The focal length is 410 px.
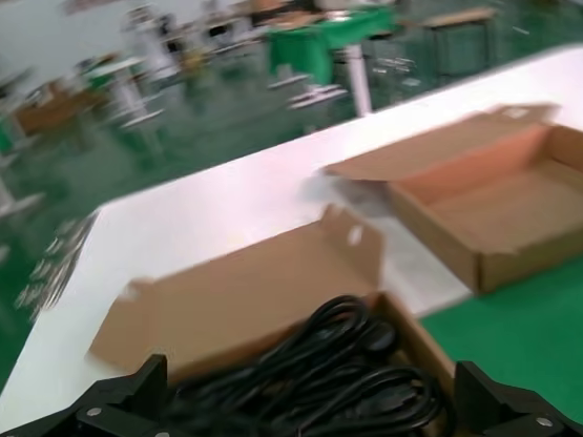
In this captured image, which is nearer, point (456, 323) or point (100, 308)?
point (456, 323)

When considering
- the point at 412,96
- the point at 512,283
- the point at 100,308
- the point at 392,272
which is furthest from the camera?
the point at 412,96

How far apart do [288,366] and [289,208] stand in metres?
0.320

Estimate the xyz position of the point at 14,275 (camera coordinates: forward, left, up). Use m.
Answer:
(2.399, 1.625, -0.336)

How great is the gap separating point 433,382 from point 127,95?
5547 millimetres

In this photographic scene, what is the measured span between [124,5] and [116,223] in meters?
5.874

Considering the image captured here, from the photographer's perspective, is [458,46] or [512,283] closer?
[512,283]

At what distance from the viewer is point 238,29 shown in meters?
5.913

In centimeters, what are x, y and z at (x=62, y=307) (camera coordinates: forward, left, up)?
(55.9, 31.1, -12.1)

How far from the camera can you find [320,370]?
32.8 centimetres

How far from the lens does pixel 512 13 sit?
465.2 centimetres

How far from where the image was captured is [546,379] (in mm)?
304

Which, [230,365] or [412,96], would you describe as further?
[412,96]

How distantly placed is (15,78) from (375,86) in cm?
493.6

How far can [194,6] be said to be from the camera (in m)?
5.688

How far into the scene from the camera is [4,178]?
4.342 meters

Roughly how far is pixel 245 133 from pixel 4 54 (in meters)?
4.156

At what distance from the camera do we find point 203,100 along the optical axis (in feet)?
16.702

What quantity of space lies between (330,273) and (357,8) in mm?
2493

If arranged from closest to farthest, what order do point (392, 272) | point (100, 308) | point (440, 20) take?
point (392, 272) → point (100, 308) → point (440, 20)

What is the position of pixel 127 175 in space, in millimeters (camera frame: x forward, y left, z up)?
(3417, 1365, 355)

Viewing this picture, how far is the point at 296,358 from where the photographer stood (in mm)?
333

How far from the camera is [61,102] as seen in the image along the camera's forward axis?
18.882ft
